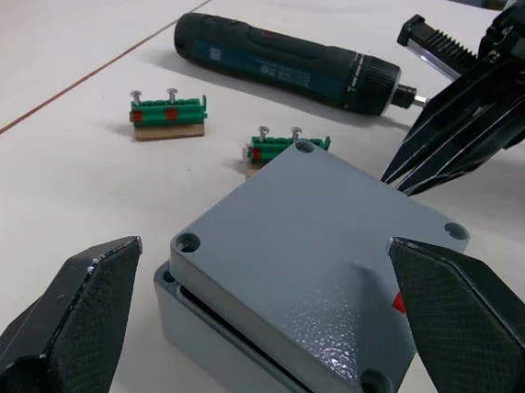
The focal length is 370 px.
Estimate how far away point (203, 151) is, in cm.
23.1
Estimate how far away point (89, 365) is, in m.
0.068
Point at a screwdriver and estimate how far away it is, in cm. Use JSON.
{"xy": [291, 64], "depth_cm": 26.0}
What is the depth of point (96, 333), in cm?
7.1
